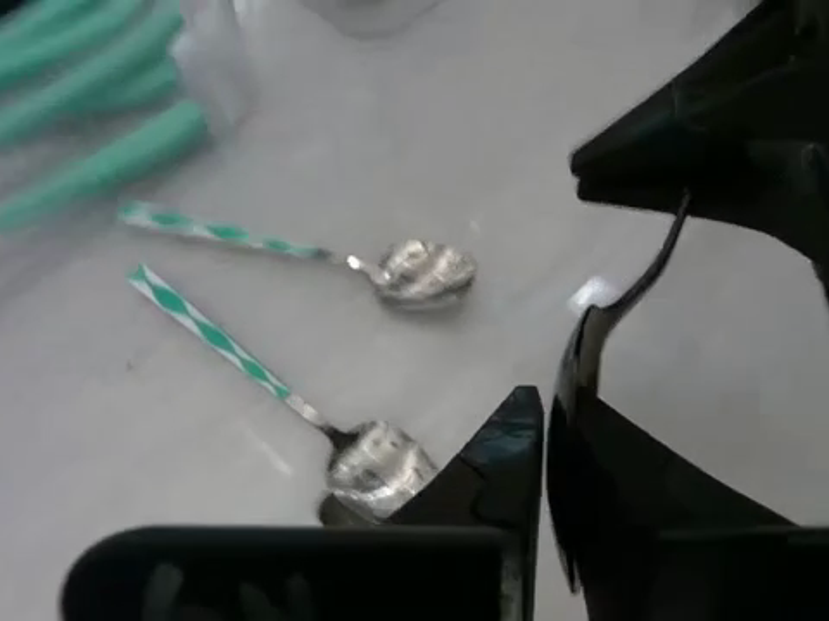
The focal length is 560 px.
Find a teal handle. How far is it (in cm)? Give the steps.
Location: (163, 140)
Edge pixels: (0, 232), (204, 116)
Size in pixels = sqrt((204 - 0)**2 + (232 - 116)**2) = 235 px
Physical size ~ 10.7 cm
Depth = focal length * physical size / size in pixels = 560 * 10.7 / 235 = 25.5 cm
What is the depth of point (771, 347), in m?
0.277
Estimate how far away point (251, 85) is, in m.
0.316
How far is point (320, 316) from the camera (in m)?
0.263
